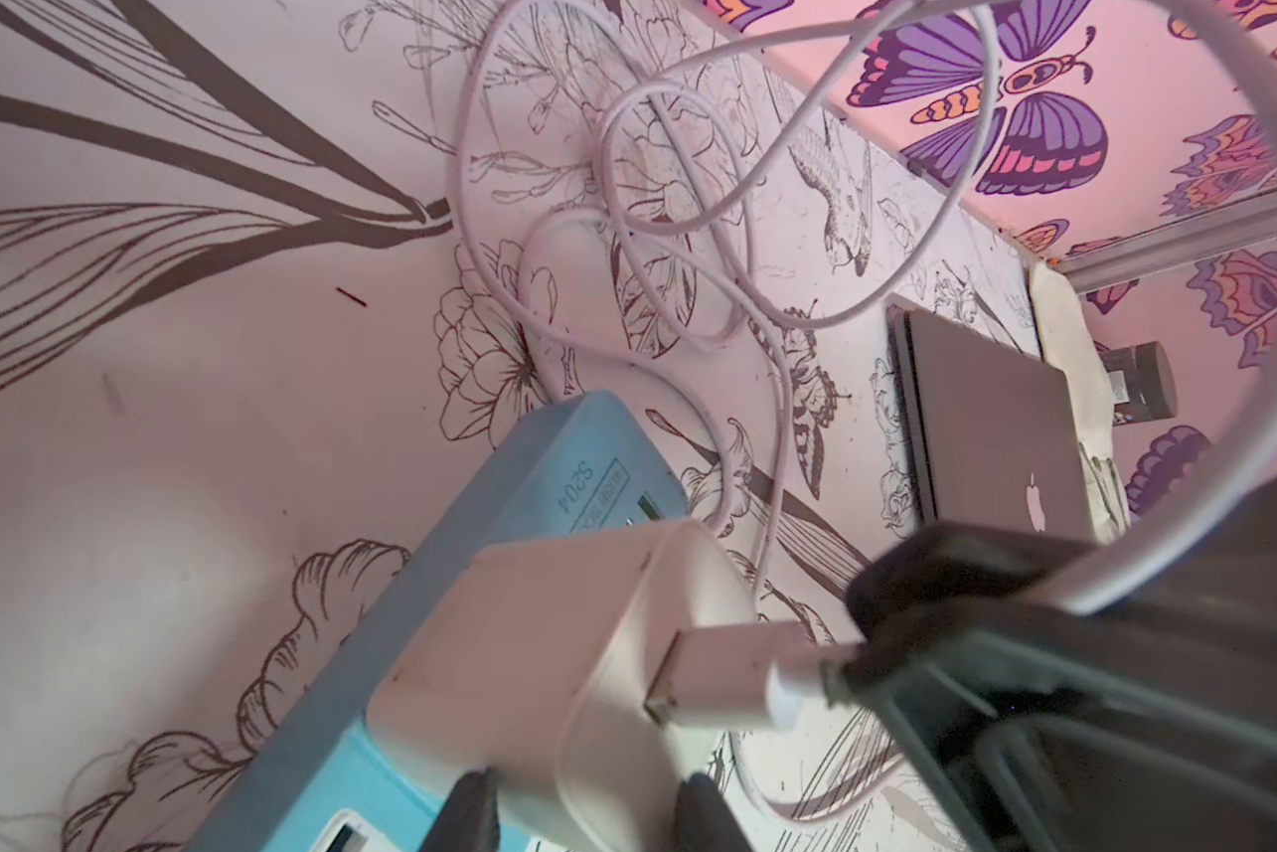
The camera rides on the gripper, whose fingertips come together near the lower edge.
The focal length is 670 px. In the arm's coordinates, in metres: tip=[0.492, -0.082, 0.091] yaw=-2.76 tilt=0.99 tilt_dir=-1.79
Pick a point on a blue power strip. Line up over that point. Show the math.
Blue power strip: at (574, 475)
Going straight down, the gripper lands at: (587, 812)
Gap right in the picture ≈ 0.036 m
Gap up in the picture ≈ 0.061 m
Picture right, in the arm's axes = (cos(yaw), sin(yaw)) = (cos(-2.76), sin(-2.76)) = (-0.928, -0.372)
Picture up, in the arm's axes = (-sin(yaw), cos(yaw)) = (0.372, -0.928)
Move = gap right · picture right + gap up · picture up = 0.036 · (-0.928, -0.372) + 0.061 · (0.372, -0.928) = (-0.011, -0.070) m
Goal = tip + move = (0.492, -0.082) + (-0.011, -0.070) = (0.481, -0.152) m
Length of the move = √((-0.011)² + (-0.070)²) = 0.071 m
Lined up before the move (within 0.02 m)? 0.071 ≥ 0.02, so no
